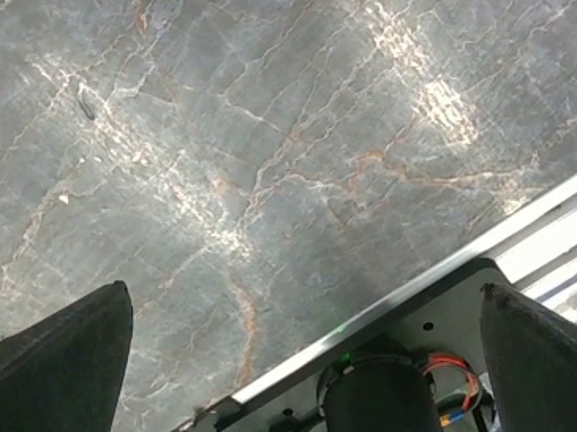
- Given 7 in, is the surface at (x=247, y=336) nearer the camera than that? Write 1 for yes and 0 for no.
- 0
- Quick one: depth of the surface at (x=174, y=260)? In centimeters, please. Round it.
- 32 cm.
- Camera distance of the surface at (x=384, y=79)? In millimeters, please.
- 280 mm.
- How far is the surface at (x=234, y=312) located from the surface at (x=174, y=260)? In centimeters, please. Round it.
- 5 cm.
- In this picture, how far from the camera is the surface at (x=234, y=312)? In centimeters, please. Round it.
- 34 cm.
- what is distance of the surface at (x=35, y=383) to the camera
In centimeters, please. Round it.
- 10 cm.
